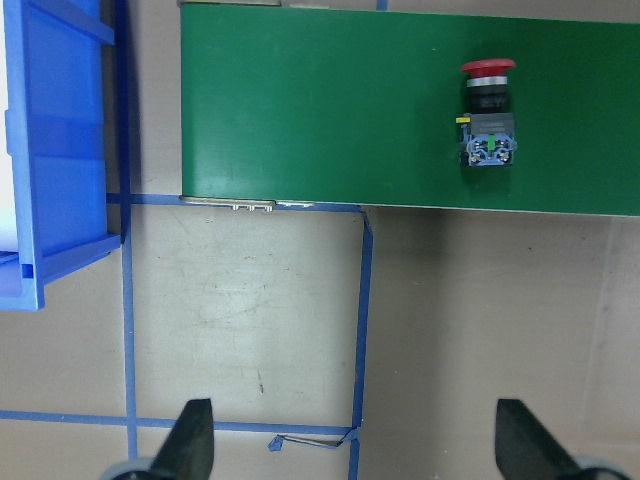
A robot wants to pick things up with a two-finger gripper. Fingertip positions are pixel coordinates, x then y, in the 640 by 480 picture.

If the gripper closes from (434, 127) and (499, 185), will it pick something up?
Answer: No

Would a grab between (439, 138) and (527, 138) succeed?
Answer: Yes

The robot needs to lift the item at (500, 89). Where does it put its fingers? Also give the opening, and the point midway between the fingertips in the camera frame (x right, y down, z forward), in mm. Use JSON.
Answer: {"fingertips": [[444, 127], [519, 127]], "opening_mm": 59, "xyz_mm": [125, -90, 365]}

